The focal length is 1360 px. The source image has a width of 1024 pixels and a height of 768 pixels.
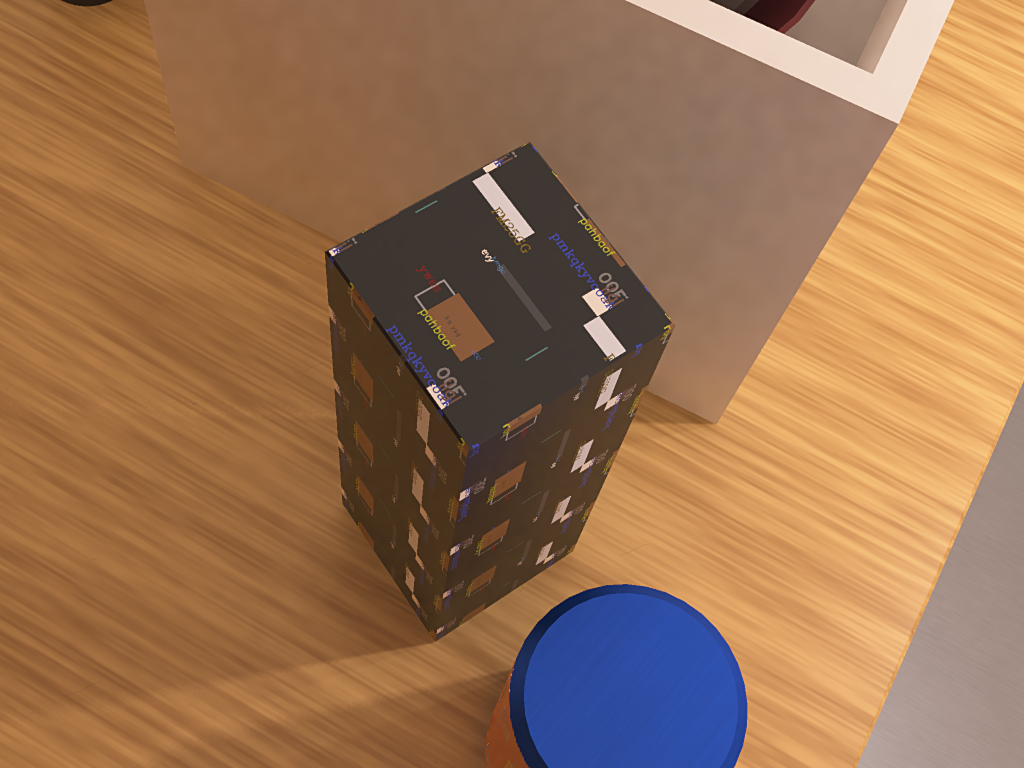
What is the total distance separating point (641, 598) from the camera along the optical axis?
0.427 m

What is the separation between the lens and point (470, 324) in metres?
0.352

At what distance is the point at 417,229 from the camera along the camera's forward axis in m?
0.362

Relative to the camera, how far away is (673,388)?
56.5 centimetres

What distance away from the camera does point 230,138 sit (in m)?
0.560

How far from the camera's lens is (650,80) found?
407 mm

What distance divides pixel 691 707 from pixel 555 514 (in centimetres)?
8.4

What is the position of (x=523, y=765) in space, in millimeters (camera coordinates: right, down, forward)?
(4, 116, 413)

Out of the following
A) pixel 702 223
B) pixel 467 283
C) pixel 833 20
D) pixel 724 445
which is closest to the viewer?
pixel 467 283

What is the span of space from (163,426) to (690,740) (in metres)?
0.258

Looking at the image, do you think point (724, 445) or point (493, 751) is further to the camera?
point (724, 445)

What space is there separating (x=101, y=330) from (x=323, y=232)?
10.3 centimetres

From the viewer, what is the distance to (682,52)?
390 millimetres

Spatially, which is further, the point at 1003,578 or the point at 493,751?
the point at 1003,578

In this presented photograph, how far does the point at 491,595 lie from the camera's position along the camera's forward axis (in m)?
0.516

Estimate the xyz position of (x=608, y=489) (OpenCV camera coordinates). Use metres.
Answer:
(0.040, 0.043, 0.558)

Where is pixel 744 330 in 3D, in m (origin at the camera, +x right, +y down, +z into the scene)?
(0.086, -0.020, 0.501)

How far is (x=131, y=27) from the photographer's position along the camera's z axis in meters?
0.629

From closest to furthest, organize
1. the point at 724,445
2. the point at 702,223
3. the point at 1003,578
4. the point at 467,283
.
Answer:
the point at 467,283, the point at 702,223, the point at 724,445, the point at 1003,578

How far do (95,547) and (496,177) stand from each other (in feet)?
0.833

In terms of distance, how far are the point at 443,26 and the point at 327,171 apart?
129mm

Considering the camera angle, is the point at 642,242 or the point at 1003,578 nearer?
the point at 642,242

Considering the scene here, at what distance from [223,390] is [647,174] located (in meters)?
0.211
